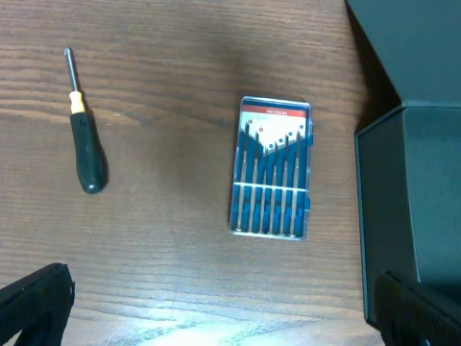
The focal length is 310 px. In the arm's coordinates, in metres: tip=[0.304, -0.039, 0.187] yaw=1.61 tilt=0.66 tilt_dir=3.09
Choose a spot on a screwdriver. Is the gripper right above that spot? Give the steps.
Screwdriver: at (90, 158)
Where the gripper would land: (209, 251)
Gap right in the picture ≈ -0.109 m
Gap up in the picture ≈ 0.081 m
Picture right, in the arm's axes = (cos(yaw), sin(yaw)) = (cos(1.61), sin(1.61)) = (-0.039, 0.999)
Picture up, in the arm's axes = (-sin(yaw), cos(yaw)) = (-0.999, -0.039)
Move = gap right × picture right + gap up × picture up = -0.109 × (-0.039, 0.999) + 0.081 × (-0.999, -0.039) = (-0.077, -0.112) m
New position = tip + move = (0.304, -0.039) + (-0.077, -0.112) = (0.227, -0.151) m
Length of the move = √((-0.077)² + (-0.112)²) = 0.136 m
Lined up (within 0.02 m)? 0.136 ≥ 0.02, so no
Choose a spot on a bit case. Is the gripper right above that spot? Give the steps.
Bit case: at (272, 201)
Where the gripper would land: (209, 251)
Gap right in the picture ≈ 0.057 m
Gap up in the picture ≈ 0.046 m
Picture right, in the arm's axes = (cos(yaw), sin(yaw)) = (cos(1.61), sin(1.61)) = (-0.039, 0.999)
Picture up, in the arm's axes = (-sin(yaw), cos(yaw)) = (-0.999, -0.039)
Move = gap right × picture right + gap up × picture up = 0.057 × (-0.039, 0.999) + 0.046 × (-0.999, -0.039) = (-0.048, 0.055) m
New position = tip + move = (0.304, -0.039) + (-0.048, 0.055) = (0.256, 0.016) m
Length of the move = √((-0.048)² + 0.055²) = 0.073 m
Lined up (within 0.02 m)? 0.073 ≥ 0.02, so no
